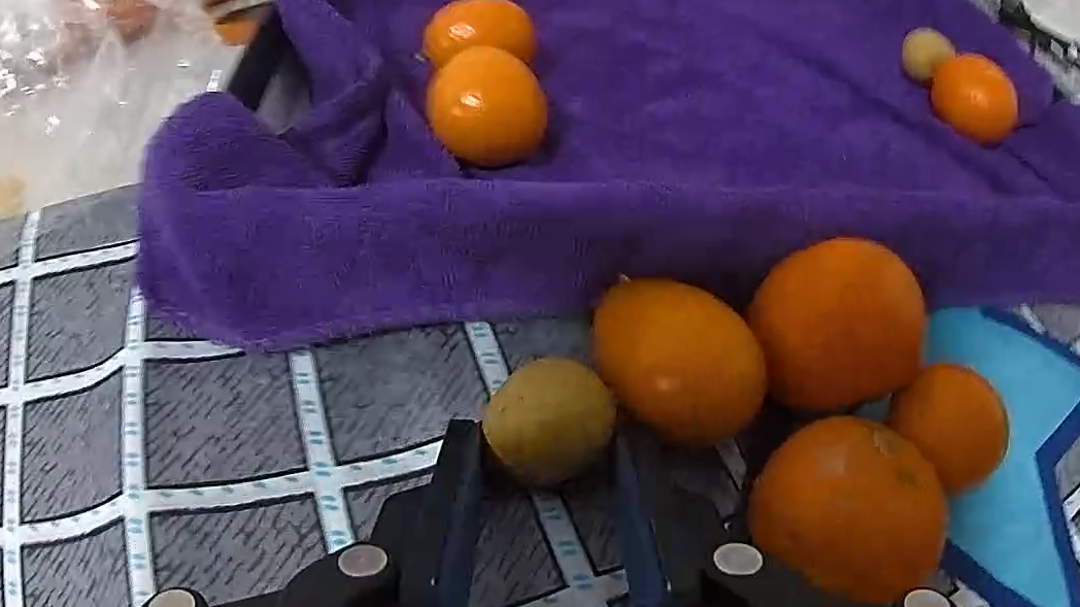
**Question:** Is the x-value of the smooth orange @ column 851, row 505 larger than that of the small tan-green round fruit @ column 547, row 420 in the image?
**Answer:** Yes

**Question:** Suppose a light puff of air blows the smooth orange @ column 851, row 505 slightly toward the camera's right. Do the smooth orange @ column 851, row 505 and the small tan-green round fruit @ column 547, row 420 end up further apart or closer together?
**Answer:** Further apart

